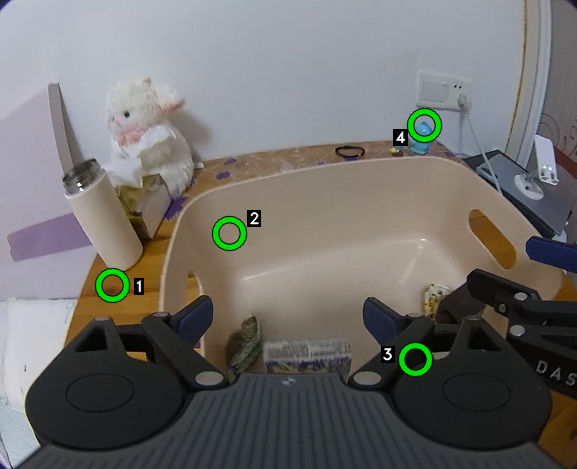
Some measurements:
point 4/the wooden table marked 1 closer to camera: wooden table marked 1
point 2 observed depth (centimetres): 26.3
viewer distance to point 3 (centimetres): 7.4
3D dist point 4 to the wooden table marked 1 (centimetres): 62.6
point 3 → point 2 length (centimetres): 21.9
